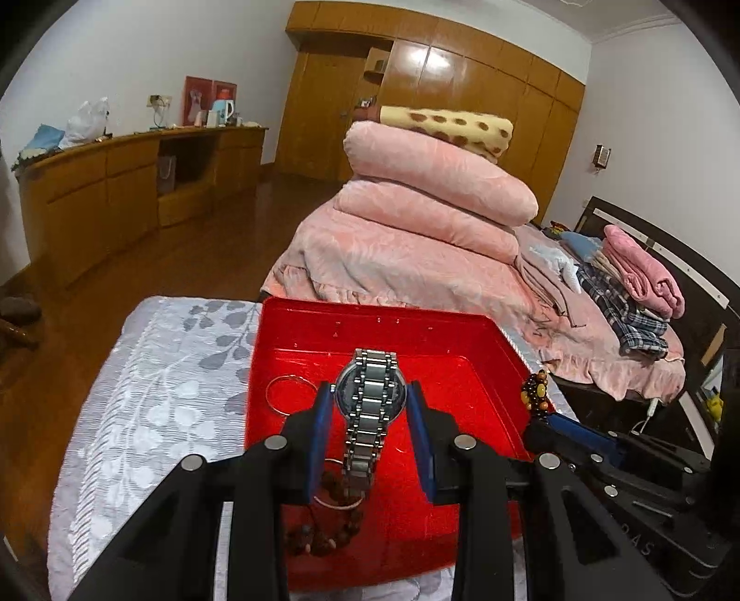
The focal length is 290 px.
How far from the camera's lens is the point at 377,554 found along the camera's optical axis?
13.7 centimetres

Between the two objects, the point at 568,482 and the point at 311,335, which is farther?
the point at 311,335

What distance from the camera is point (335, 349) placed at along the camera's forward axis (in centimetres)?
29.2

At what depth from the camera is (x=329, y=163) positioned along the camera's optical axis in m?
3.357

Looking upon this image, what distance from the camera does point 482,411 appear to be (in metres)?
0.275

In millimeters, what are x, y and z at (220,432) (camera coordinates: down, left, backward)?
(104, 120, -188)

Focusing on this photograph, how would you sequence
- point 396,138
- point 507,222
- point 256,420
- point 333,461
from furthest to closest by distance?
point 507,222, point 396,138, point 333,461, point 256,420

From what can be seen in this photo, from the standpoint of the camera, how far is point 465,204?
0.809m

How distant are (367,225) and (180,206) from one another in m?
1.398

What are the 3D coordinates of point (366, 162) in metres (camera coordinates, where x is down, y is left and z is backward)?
(-0.415, 0.009, -0.788)

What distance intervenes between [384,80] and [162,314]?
324.5 centimetres

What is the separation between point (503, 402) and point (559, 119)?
11.954 ft

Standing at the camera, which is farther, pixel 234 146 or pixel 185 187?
pixel 234 146

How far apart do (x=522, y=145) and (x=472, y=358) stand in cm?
329.7

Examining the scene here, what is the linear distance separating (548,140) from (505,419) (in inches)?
138.67

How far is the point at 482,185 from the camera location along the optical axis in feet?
2.485

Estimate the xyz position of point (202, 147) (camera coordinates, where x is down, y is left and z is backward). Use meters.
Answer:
(-1.123, 1.200, -1.585)

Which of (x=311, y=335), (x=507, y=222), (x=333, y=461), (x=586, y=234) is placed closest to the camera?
(x=333, y=461)

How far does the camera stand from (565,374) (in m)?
0.753

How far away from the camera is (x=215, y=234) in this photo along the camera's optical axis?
1.530 meters

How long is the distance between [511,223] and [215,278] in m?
1.232

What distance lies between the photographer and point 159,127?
4.207ft

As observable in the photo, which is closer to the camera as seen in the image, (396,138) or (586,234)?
(396,138)
